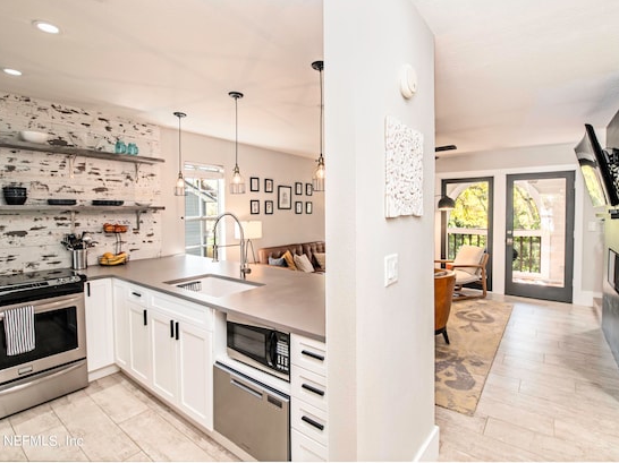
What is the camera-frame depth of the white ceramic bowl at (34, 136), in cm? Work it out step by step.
Opposite edges: (19, 135), (49, 138)
True span parallel to the image plane ≈ 25.1 cm
Apparent span = √((49 − 19)² + (138 − 135)²) = 30 px
Focal length ≈ 350 px
Distance = focal length × true span / apparent span = 350 × 25.1 / 30 = 292.8 cm
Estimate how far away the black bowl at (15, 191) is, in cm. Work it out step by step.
Opposite edges: (2, 189), (27, 191)
True span parallel to the image plane ≈ 20.5 cm
Apparent span = √((27 − 2)² + (191 − 189)²) = 25 px
Distance = focal length × true span / apparent span = 350 × 20.5 / 25 = 287.0 cm
